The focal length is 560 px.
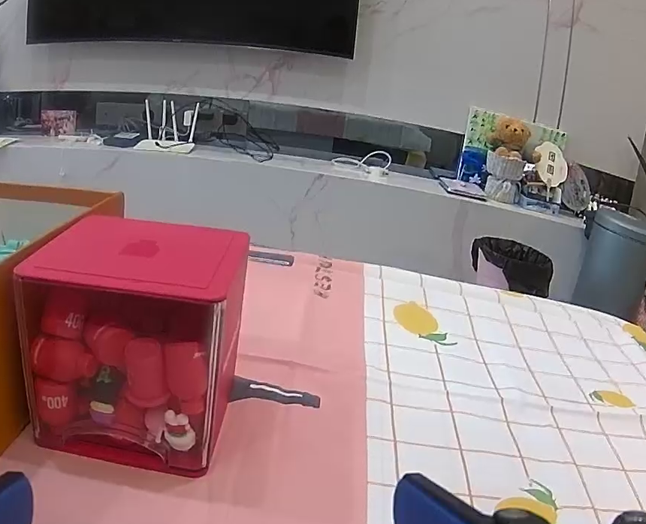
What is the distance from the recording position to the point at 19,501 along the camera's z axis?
110 millimetres

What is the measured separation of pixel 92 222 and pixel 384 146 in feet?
5.808

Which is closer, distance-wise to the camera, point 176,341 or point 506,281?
point 176,341

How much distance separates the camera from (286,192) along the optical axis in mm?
1833

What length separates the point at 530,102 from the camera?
1.944 metres

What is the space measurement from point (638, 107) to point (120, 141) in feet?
6.452

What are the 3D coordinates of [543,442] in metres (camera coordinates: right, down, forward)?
(0.180, 0.134, 0.408)

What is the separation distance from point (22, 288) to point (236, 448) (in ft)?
0.554

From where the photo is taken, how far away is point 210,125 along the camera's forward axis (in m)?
1.994

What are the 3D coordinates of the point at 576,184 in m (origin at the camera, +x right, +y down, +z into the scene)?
(0.957, -0.312, 1.956)

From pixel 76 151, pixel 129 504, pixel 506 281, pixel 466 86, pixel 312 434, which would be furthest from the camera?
pixel 466 86

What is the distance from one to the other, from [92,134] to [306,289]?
166.6cm

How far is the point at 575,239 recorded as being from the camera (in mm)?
1817

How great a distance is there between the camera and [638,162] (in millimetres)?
1980

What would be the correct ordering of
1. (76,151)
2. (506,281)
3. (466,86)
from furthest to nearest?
(466,86) > (76,151) > (506,281)

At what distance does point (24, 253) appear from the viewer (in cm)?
29.6

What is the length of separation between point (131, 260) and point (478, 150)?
185.0cm

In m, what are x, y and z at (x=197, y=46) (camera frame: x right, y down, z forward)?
(-0.424, -0.798, 1.920)

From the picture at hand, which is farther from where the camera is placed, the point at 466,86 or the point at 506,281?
the point at 466,86

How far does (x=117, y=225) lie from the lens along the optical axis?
0.363 m

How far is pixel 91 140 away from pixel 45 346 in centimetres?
182.2

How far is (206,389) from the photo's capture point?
0.981ft

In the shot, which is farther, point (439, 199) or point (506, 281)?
point (439, 199)
